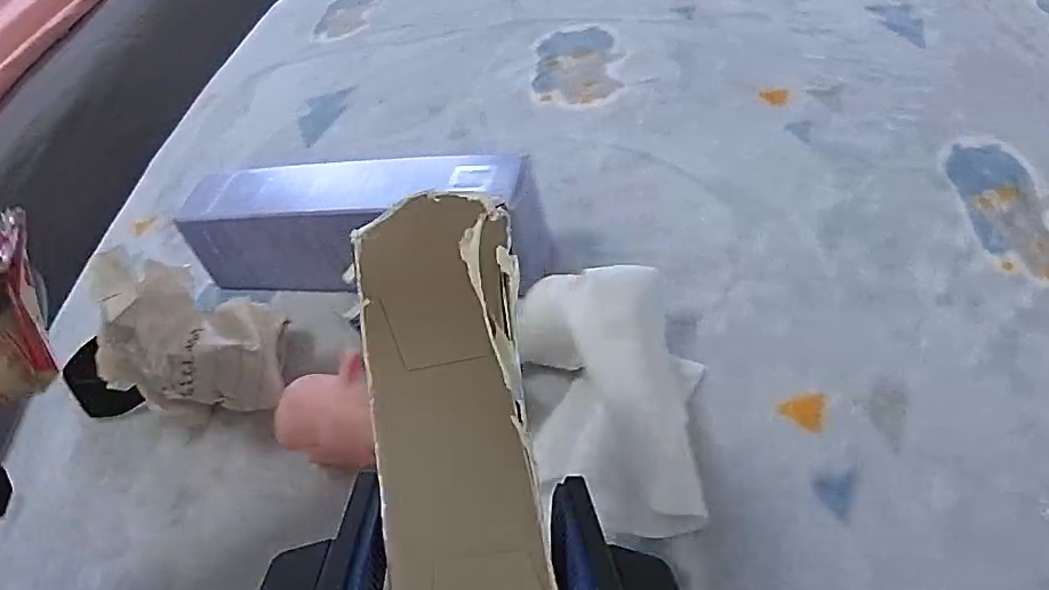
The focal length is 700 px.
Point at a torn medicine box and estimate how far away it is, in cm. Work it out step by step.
Location: (434, 269)
Opposite edges: (377, 462), (528, 447)
Size in the image = √((528 - 377)² + (462 - 447)²) = 152 px
Actual size ≈ 2.4 cm
Depth = focal length · actual size / size in the image = 700 · 2.4 / 152 = 11.1 cm
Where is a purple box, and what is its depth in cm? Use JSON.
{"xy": [256, 228], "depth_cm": 27.0}
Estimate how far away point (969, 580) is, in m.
0.151
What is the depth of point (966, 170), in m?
0.243
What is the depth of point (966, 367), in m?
0.191
